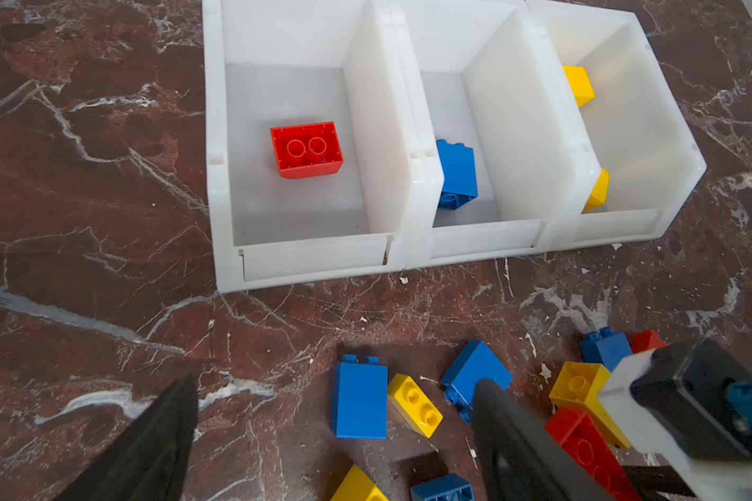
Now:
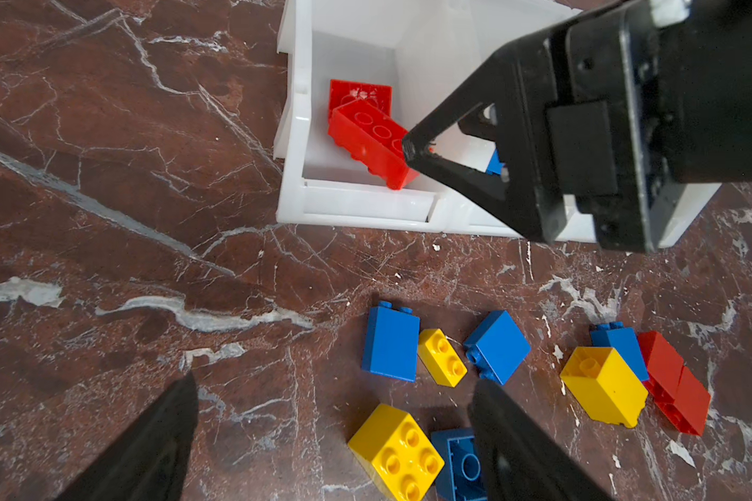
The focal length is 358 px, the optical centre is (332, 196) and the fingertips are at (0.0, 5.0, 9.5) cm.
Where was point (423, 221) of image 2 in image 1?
[380, 264]
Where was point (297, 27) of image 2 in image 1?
[209, 87]
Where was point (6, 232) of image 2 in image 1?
out of view
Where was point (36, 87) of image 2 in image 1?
out of view
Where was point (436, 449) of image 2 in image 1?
out of view
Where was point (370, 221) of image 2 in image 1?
[321, 274]
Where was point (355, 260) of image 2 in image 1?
[316, 311]
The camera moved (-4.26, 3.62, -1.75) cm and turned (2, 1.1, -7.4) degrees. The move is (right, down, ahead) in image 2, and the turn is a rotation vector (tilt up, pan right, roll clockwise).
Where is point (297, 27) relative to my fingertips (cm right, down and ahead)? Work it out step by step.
Match in image 1: (209, 87)
Lens distortion: small
With the camera's turn undone = (209, 87) rotated by (-2, -1.1, 7.4) degrees = (217, 85)
Shift in x = 217 − 297 = -80 px
Pixels from centre = 217 − 332 = -115 px
Depth = (focal length × move right − pixels from centre × move ahead) ÷ shift = (358 × (-4.26) − (-115) × (-1.75)) ÷ (-80) = (-1525.08 − 201.25) ÷ (-80) = -1726.33 ÷ (-80) = 21.6 cm
Right of the camera ≈ -2.1 cm
Down from the camera ≈ -9.5 cm
From the fingertips = (right, down, depth) − fingertips = (-2.1, -9.5, 21.6) − (0.0, 5.0, 9.5) = (-2.1, -14.5, 12.1) cm
Between the fingers? no
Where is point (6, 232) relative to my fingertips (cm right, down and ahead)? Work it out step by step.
Match in image 1: out of view, so can't triangulate
Depth ≈ 19.9 cm
Right of the camera = (x − centre x) × depth ÷ focal length = (6 − 332) × 19.9 ÷ 358 = -18.1 cm
Down from the camera = (y − centre y) × depth ÷ focal length = (232 − 196) × 19.9 ÷ 358 = 2.0 cm
From the fingertips = (right, down, depth) − fingertips = (-18.1, 2.0, 19.9) − (0.0, 5.0, 9.5) = (-18.1, -3.0, 10.4) cm
Between the fingers? no
